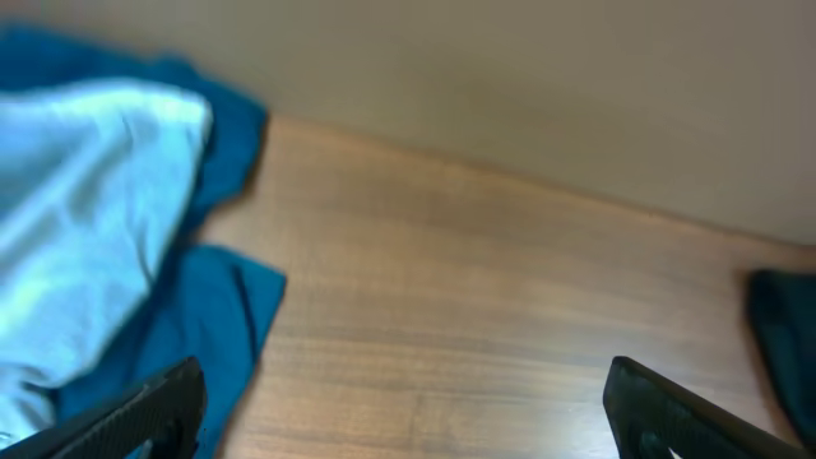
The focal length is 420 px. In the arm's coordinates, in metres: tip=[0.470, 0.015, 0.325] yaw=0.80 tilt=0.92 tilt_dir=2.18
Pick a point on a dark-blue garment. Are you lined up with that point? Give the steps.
Dark-blue garment: pixel (205, 316)
Spot straight below the gripper: (318, 410)
Offset right in the picture ≈ -0.111 m
Offset up in the picture ≈ 0.076 m
Picture right, in the arm's axes = (cos(yaw), sin(yaw)) = (cos(0.80), sin(0.80)) = (0.697, 0.717)
Picture up, in the arm's axes = (-sin(yaw), cos(yaw)) = (-0.717, 0.697)
Move = offset right × picture right + offset up × picture up = -0.111 × (0.697, 0.717) + 0.076 × (-0.717, 0.697) = (-0.132, -0.027) m
Goal = tip + move = (0.470, 0.015) + (-0.132, -0.027) = (0.338, -0.012) m
Length of the move = √((-0.132)² + (-0.027)²) = 0.135 m
Lined up (within 0.02 m)? 0.135 ≥ 0.02, so no
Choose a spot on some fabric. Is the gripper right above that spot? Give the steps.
Fabric: pixel (103, 138)
Spot straight below the gripper: (318, 410)
Offset right in the picture ≈ -0.220 m
Offset up in the picture ≈ 0.220 m
Picture right, in the arm's axes = (cos(yaw), sin(yaw)) = (cos(0.80), sin(0.80)) = (0.697, 0.717)
Picture up, in the arm's axes = (-sin(yaw), cos(yaw)) = (-0.717, 0.697)
Move = offset right × picture right + offset up × picture up = -0.220 × (0.697, 0.717) + 0.220 × (-0.717, 0.697) = (-0.311, -0.004) m
Goal = tip + move = (0.470, 0.015) + (-0.311, -0.004) = (0.159, 0.011) m
Length of the move = √((-0.311)² + (-0.004)²) = 0.311 m
Lined up (within 0.02 m)? 0.311 ≥ 0.02, so no
